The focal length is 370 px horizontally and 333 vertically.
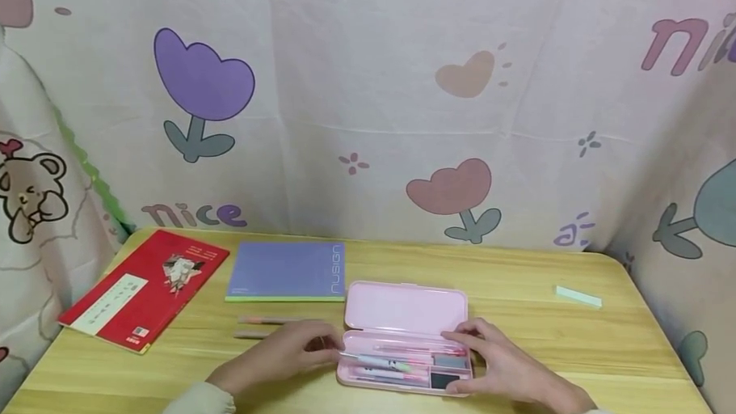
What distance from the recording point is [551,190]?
2.239 ft

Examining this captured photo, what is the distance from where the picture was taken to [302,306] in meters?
0.638

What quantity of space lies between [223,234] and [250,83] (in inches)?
14.25

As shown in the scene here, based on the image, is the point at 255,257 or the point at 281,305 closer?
the point at 281,305

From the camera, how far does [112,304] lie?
2.008 ft

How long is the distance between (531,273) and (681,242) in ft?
0.792

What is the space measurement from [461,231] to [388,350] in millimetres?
305

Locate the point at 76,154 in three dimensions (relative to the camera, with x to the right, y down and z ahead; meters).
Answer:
(-0.457, -0.091, 0.581)

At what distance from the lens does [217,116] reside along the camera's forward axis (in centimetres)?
57.2

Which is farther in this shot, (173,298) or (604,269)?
(604,269)

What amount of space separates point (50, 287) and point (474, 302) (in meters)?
0.689

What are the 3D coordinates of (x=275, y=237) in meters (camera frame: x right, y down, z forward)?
(-0.191, 0.069, 0.762)

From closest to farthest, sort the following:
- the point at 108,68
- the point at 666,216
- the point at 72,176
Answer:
the point at 108,68 < the point at 72,176 < the point at 666,216

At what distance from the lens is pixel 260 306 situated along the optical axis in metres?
0.630

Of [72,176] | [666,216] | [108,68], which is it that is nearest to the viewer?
[108,68]

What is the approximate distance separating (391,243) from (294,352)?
337mm

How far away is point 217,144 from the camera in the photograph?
613mm

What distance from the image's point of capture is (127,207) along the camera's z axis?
2.342ft

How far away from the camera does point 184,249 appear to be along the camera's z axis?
712 mm

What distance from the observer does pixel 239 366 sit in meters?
0.468

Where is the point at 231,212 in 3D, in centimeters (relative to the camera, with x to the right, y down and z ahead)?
(-26.6, 1.2, 72.5)

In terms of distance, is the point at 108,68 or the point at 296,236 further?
the point at 296,236

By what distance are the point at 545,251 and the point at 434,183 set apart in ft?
1.067
